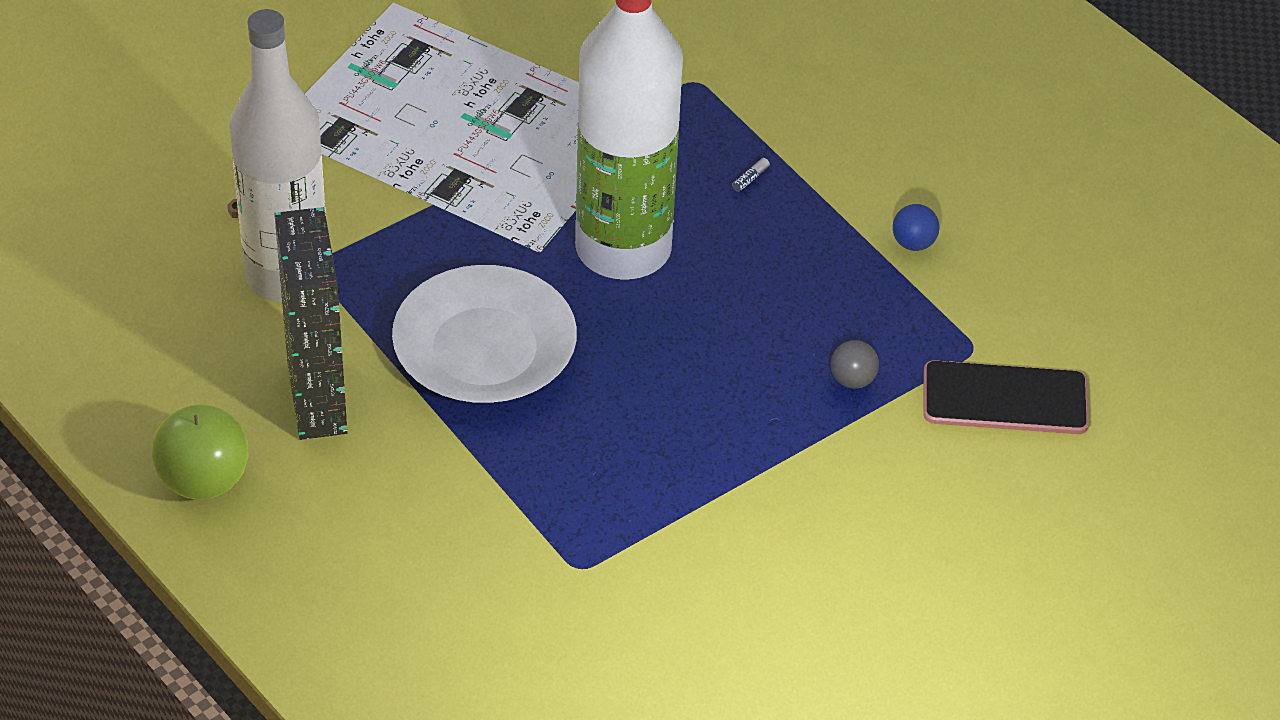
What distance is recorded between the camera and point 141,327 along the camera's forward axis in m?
2.604

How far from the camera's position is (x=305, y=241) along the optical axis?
7.927ft

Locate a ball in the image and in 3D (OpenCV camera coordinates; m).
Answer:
(854,364), at (0.185, 0.004, 2.552)

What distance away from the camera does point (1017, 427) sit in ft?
8.378

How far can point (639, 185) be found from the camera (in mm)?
2570

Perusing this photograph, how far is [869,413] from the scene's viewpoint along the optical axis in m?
2.566

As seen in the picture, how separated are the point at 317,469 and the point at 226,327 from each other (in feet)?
0.601

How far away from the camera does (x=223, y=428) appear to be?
8.015 feet

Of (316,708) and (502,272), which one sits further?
(502,272)

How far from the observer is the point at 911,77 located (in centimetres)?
284.7

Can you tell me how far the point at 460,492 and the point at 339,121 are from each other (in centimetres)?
46.0

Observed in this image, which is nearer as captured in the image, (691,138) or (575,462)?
(575,462)

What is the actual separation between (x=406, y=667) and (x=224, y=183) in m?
0.573

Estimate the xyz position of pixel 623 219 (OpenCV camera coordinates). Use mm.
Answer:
(-15, -124, 2601)

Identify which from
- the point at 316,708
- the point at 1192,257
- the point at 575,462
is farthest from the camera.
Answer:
the point at 1192,257

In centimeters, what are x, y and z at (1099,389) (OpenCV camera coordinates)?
(40.3, 2.6, 259.3)

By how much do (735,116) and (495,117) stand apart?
0.746ft

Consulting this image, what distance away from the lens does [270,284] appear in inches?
102.88
